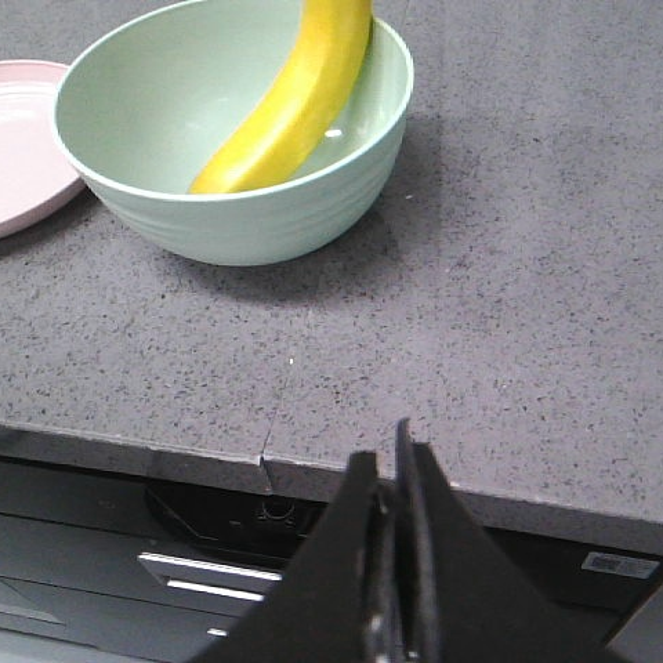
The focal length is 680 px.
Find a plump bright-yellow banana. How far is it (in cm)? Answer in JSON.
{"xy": [279, 105], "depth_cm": 40.5}
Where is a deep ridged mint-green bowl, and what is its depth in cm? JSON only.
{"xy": [293, 206], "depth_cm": 32.9}
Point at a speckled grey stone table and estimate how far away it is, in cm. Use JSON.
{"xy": [605, 290], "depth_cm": 39.5}
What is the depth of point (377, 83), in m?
0.422
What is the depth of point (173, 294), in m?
0.407
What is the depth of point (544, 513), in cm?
32.2
